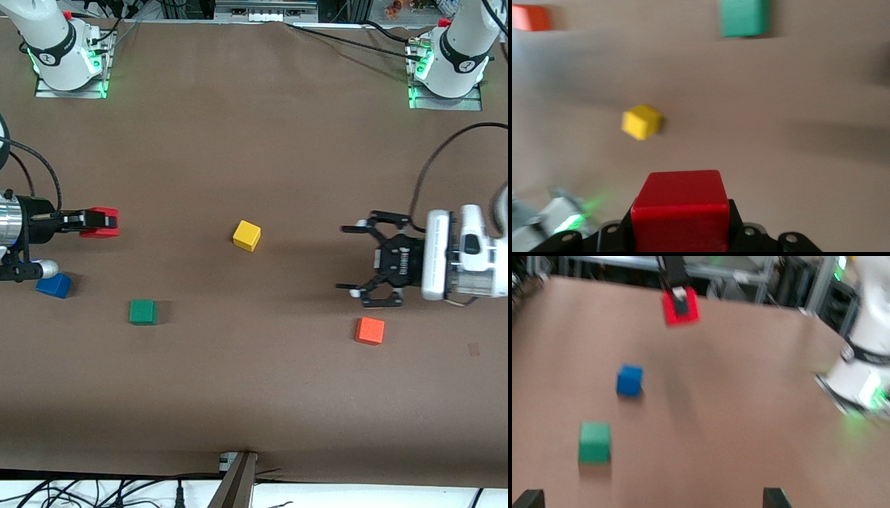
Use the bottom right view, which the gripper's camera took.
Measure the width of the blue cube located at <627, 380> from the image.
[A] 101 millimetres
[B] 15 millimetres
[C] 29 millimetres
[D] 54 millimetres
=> D
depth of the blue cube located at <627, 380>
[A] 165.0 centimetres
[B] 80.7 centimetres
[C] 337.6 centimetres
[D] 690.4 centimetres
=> B
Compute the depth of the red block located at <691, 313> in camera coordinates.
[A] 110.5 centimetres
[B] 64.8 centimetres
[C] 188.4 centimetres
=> B
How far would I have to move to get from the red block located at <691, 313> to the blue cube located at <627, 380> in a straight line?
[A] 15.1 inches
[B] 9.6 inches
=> B
